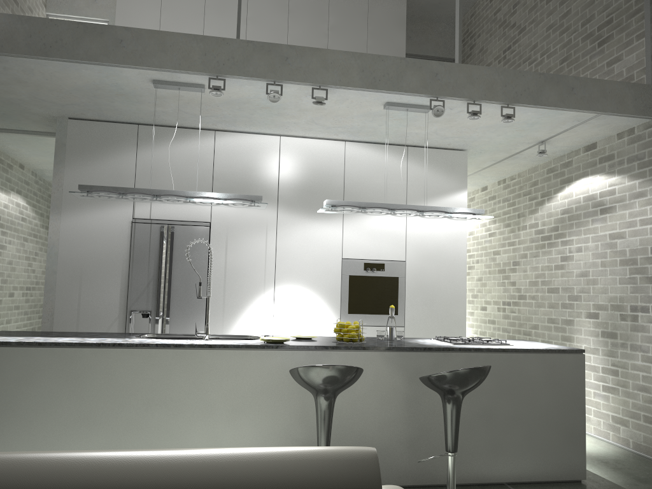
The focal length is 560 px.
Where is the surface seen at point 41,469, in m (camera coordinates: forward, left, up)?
(2.04, 1.03, -0.81)

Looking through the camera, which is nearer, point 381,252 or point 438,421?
point 438,421

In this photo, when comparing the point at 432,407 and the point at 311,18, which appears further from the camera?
the point at 311,18

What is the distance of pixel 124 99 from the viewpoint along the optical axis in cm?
500

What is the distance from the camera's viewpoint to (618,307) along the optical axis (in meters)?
5.39

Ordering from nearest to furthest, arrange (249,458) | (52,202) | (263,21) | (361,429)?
(249,458) < (361,429) < (52,202) < (263,21)

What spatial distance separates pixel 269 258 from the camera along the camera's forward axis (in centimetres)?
581

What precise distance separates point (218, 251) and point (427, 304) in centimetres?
229

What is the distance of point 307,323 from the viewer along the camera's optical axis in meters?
5.83

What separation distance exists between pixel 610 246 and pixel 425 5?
5.34 metres

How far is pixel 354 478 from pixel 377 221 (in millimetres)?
4039

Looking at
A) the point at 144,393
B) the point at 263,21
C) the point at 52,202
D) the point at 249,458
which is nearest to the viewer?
the point at 249,458

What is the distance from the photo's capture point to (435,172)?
622cm

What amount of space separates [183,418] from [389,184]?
340cm

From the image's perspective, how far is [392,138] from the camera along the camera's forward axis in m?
5.96

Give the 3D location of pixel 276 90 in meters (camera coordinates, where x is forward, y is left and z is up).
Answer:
(4.43, 0.39, 1.21)

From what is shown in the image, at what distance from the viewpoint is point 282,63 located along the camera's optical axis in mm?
4456

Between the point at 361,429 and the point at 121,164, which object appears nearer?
the point at 361,429

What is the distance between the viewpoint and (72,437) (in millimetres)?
3586

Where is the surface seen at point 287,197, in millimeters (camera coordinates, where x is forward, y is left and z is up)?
(5896, 402, 495)

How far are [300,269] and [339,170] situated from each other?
3.74 ft

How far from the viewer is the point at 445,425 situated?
356 centimetres

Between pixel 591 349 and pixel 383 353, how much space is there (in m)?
2.91
